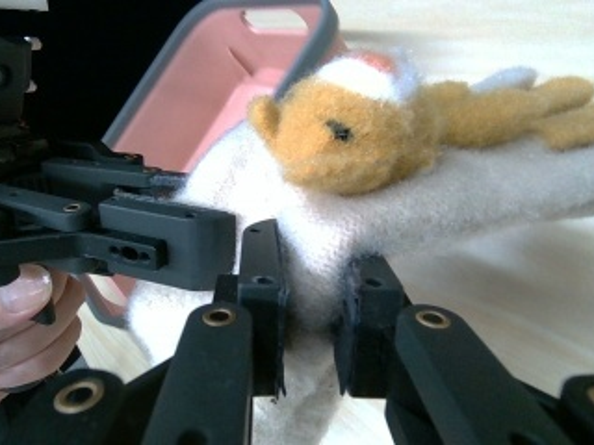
[INFO] camera range to the surface at (x=348, y=173): 9.6 cm.
[INFO] estimated depth of the surface at (x=13, y=136): 15.8 cm.
[INFO] 3D distance between the surface at (x=299, y=128) and the surface at (x=47, y=334): 14.4 cm.
[INFO] the surface at (x=116, y=290) to the surface at (x=13, y=136) straight line: 20.4 cm.
[INFO] real distance the surface at (x=348, y=173) to the surface at (x=362, y=162): 0.5 cm.
